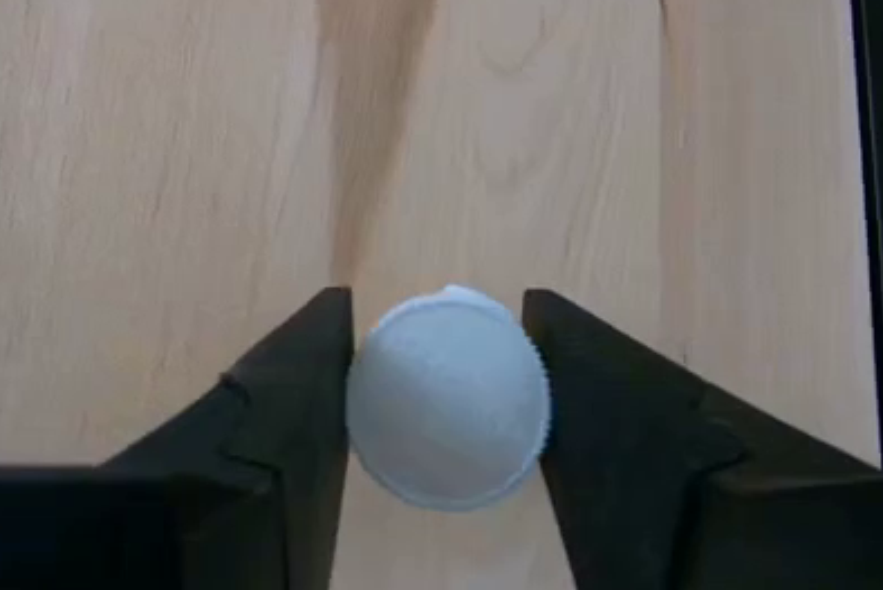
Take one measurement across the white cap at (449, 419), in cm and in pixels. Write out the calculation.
True size: about 2.7 cm
Opposite edges: (449, 286), (449, 510)
Apparent size = 510 - 286 = 224 px
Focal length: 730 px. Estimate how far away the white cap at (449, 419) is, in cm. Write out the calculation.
Depth = focal length * true size / apparent size = 730 * 2.7 / 224 = 8.8 cm
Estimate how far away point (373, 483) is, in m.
0.152
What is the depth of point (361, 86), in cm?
17.0
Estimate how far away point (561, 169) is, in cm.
17.2
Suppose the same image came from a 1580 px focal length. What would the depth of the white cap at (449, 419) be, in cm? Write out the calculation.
Depth = focal length * true size / apparent size = 1580 * 2.7 / 224 = 19.0 cm
